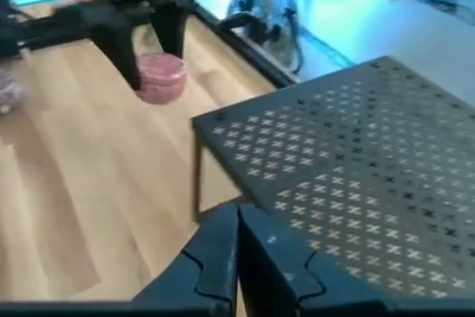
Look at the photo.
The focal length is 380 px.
**Question:** Does the pink patterned holder at (162, 68) have a width larger than 8 centimeters? Write 1 for yes and 0 for no.
**Answer:** 0

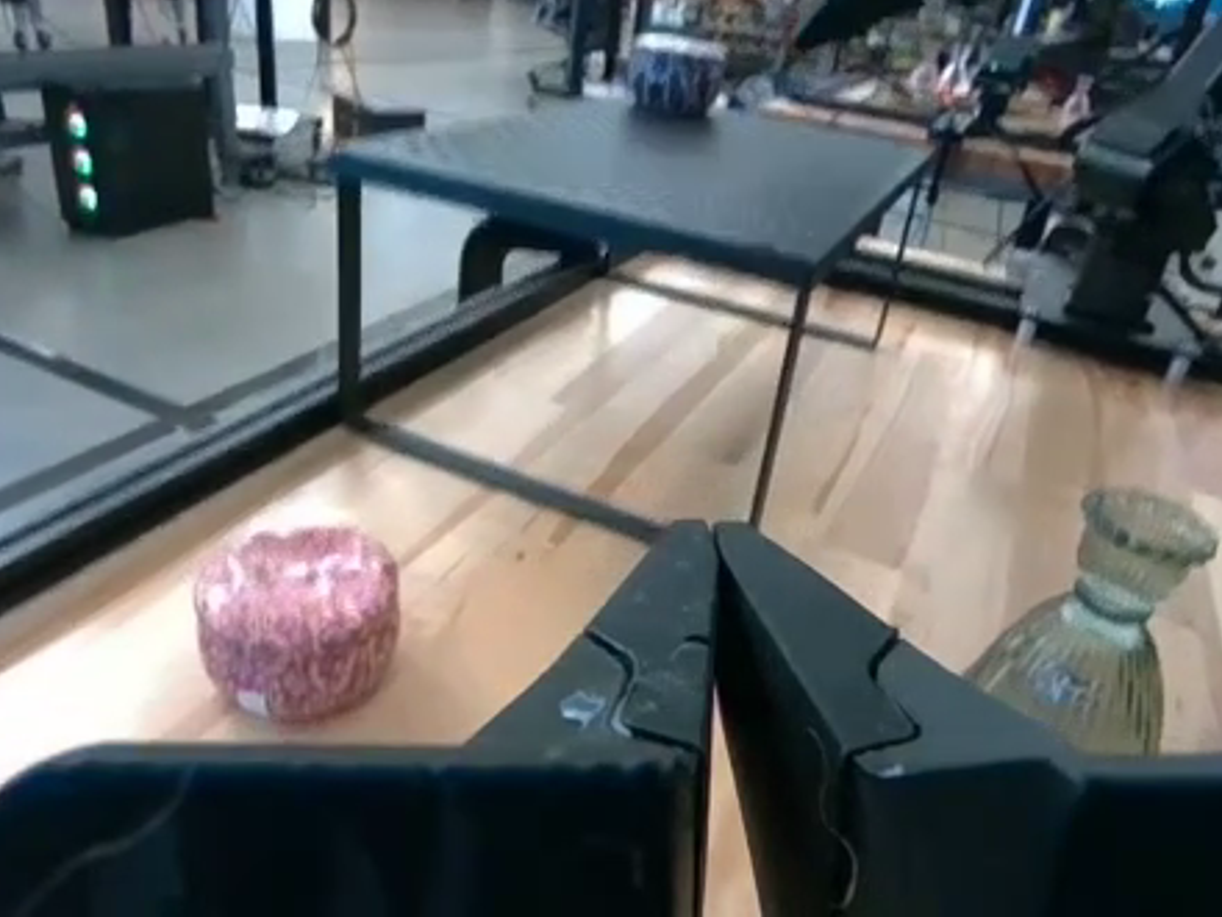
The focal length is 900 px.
**Question:** Does the pink patterned round candle holder have a width larger than 3 centimeters? Write 1 for yes and 0 for no.
**Answer:** 1

